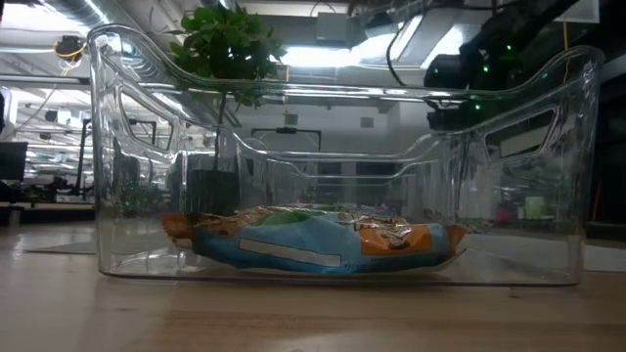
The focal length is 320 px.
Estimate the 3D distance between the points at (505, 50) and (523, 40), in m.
0.032
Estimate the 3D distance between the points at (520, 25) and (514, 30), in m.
0.009
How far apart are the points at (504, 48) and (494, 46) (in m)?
0.020
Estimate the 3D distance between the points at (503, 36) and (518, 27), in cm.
2.2
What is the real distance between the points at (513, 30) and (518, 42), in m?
0.038
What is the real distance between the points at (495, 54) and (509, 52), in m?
0.020
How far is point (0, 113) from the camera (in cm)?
39.1
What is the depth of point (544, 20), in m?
0.504
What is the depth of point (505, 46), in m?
0.518
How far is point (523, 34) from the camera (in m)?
0.511
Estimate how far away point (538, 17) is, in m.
0.489
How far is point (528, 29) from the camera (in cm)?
50.6
